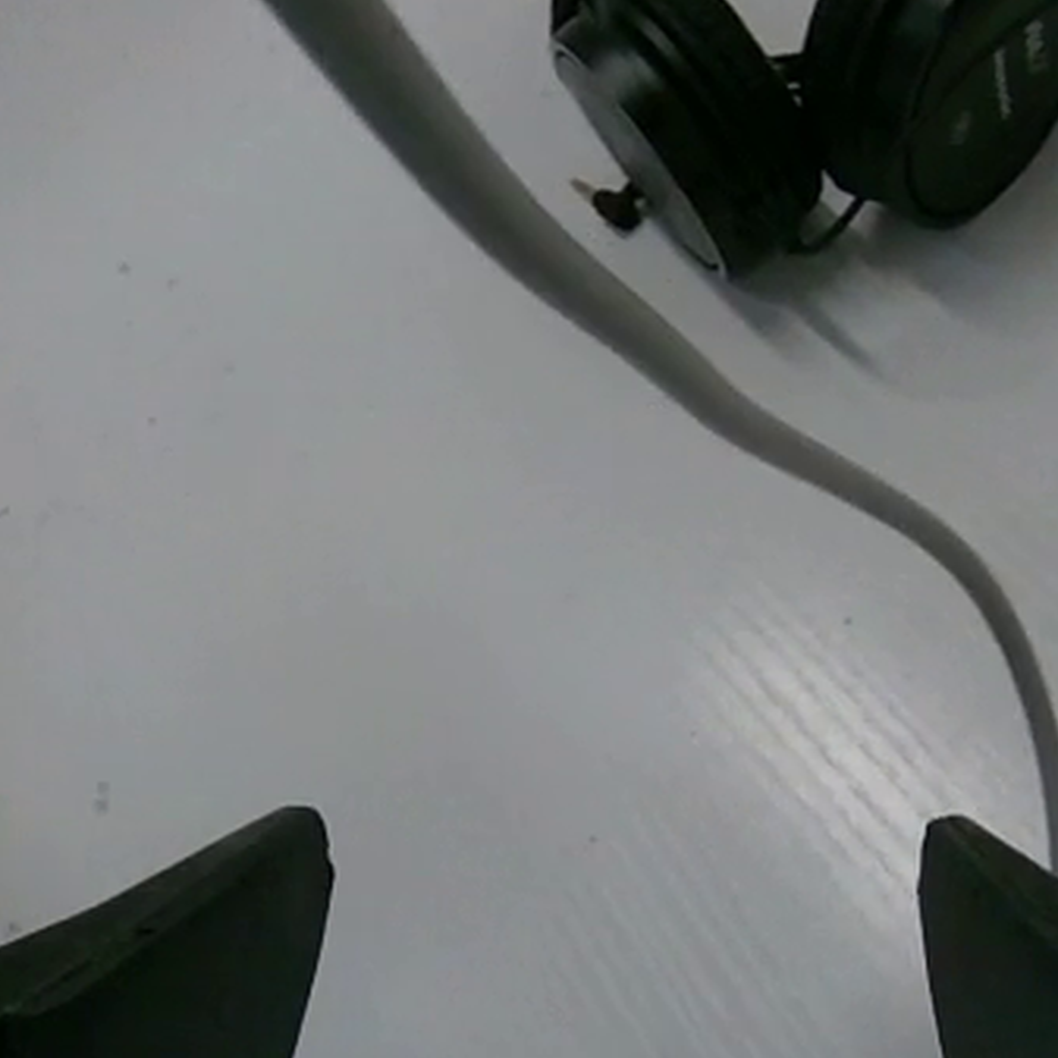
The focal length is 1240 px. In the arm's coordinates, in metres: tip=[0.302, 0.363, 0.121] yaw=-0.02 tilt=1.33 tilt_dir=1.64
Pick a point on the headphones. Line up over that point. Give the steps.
Headphones: at (933, 73)
Where the gripper would land: (829, 999)
Offset right in the picture ≈ 0.046 m
Offset up in the picture ≈ 0.165 m
Picture right, in the arm's axes = (cos(yaw), sin(yaw)) = (cos(-0.02), sin(-0.02)) = (1.000, -0.020)
Picture up, in the arm's axes = (-sin(yaw), cos(yaw)) = (0.020, 1.000)
Move = offset right × picture right + offset up × picture up = 0.046 × (1.000, -0.020) + 0.165 × (0.020, 1.000) = (0.049, 0.164) m
Target = tip + move = (0.302, 0.363) + (0.049, 0.164) = (0.351, 0.527) m
Distance to move = √(0.049² + 0.164²) = 0.171 m
Lined up to begin with (within 0.02 m)? 0.171 ≥ 0.02, so no
